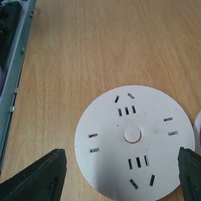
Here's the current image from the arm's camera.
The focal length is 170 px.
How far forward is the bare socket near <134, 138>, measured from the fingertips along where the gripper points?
about 3.7 cm

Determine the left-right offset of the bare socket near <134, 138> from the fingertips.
1.0 cm right

